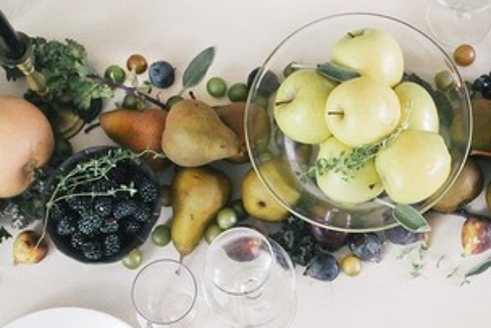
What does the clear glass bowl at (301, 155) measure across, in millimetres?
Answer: I'd say 238 mm.
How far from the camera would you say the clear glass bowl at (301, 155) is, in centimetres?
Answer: 112.4 cm, roughly.
